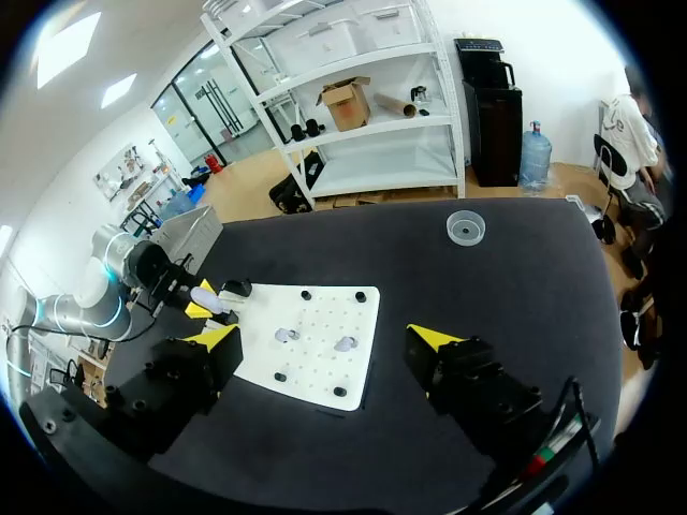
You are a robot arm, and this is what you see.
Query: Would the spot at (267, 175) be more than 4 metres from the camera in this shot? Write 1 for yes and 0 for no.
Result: 0
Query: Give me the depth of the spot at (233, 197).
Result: about 2.68 metres
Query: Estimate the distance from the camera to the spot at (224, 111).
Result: about 3.04 metres
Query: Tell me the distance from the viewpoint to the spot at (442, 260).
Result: about 0.28 metres
